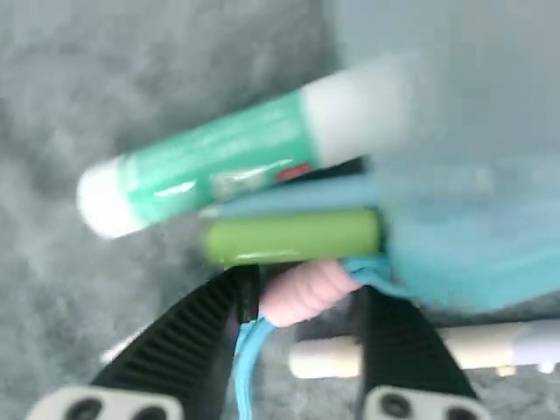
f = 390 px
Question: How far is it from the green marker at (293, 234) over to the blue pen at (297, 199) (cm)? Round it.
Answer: 1 centimeter.

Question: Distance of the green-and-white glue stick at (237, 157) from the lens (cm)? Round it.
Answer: 10 centimeters.

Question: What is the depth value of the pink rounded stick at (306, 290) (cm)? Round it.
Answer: 12 centimeters.

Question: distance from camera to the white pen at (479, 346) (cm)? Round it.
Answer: 12 centimeters.

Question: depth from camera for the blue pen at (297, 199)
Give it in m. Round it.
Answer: 0.11 meters.

